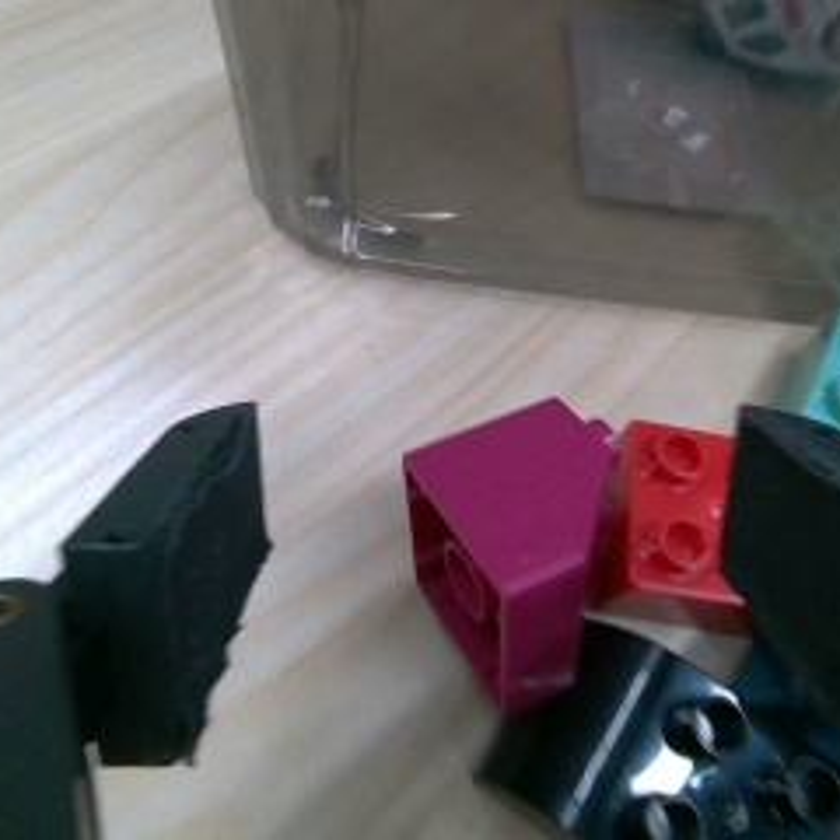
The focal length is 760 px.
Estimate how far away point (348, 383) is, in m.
0.156
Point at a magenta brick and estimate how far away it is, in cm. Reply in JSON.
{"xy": [505, 481], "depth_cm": 11.4}
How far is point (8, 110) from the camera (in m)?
0.177
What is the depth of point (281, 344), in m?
0.158
